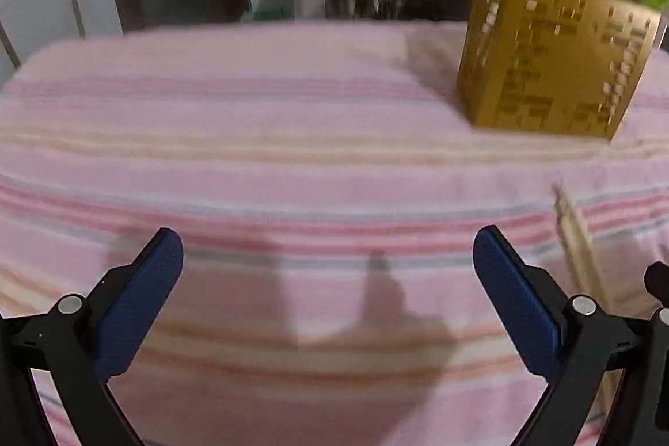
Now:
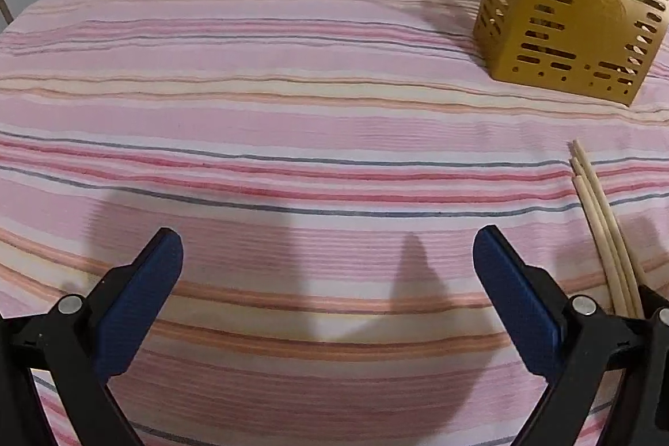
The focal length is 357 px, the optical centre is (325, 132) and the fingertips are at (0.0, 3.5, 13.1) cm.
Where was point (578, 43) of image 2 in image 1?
[555, 89]
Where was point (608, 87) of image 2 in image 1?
[588, 127]
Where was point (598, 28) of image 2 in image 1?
[574, 73]
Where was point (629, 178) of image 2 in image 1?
[603, 216]
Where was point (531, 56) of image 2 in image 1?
[510, 104]
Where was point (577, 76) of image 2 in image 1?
[555, 120]
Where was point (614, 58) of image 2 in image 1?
[592, 99]
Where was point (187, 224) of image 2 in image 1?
[190, 272]
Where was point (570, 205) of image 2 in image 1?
[544, 248]
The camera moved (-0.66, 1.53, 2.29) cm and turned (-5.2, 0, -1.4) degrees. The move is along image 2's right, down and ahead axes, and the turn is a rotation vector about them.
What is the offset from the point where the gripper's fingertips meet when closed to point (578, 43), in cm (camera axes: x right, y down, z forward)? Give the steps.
Match in image 1: (555, 89)
Lens distortion: too large to triangulate
Depth ≈ 20.7 cm
Right of the camera ≈ 18.6 cm
Down from the camera ≈ -6.5 cm
From the fingertips = (right, down, depth) - fingertips = (18.6, -6.5, 20.7) - (0.0, 3.5, 13.1) = (18.6, -10.0, 7.6) cm
Would the fingertips close on that exact spot? no
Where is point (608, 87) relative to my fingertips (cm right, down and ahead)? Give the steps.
Match in image 1: (588, 127)
Lens distortion: too large to triangulate
Depth ≈ 22.8 cm
Right of the camera ≈ 23.8 cm
Down from the camera ≈ -3.7 cm
From the fingertips = (right, down, depth) - fingertips = (23.8, -3.7, 22.8) - (0.0, 3.5, 13.1) = (23.8, -7.2, 9.7) cm
Would the fingertips close on that exact spot? no
